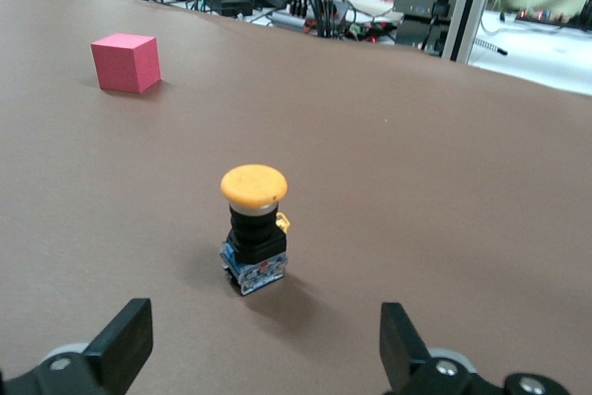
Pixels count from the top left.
Prompt: How far are the tips of the gripper jaws from the red cube? Measure in mm.
Response: 428 millimetres.

